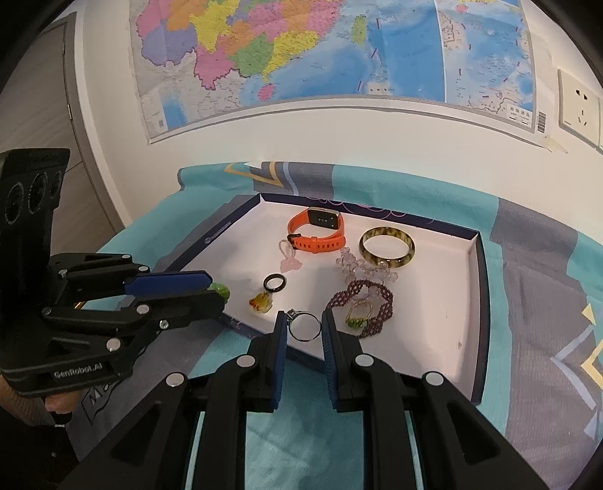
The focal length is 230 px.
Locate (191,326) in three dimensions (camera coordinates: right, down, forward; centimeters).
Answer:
(-10.8, 6.4, 20.0)

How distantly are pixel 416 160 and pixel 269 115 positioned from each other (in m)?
0.251

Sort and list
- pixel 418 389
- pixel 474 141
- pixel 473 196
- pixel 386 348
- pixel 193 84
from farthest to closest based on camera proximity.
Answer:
pixel 193 84
pixel 473 196
pixel 474 141
pixel 386 348
pixel 418 389

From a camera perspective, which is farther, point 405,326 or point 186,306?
point 405,326

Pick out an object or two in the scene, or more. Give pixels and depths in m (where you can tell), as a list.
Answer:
- yellow charm (261, 302): 0.200 m
- thin silver ring (304, 327)

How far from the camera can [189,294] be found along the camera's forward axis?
117 mm

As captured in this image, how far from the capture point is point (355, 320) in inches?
6.85

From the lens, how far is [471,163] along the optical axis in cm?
23.0

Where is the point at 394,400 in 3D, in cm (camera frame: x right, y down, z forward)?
(2.8, 4.3, 5.7)

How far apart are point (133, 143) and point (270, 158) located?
25.72 inches

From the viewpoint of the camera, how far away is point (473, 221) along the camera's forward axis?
0.253m

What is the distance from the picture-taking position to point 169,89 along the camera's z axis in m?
0.383

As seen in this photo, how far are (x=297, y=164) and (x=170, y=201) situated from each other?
1.040 ft

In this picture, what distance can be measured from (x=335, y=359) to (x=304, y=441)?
8.9cm

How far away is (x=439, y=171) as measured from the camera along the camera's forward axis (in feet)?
0.866

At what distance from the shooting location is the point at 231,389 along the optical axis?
0.064 meters

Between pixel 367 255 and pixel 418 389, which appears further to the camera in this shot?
pixel 367 255

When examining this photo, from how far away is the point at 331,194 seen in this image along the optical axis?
358 millimetres
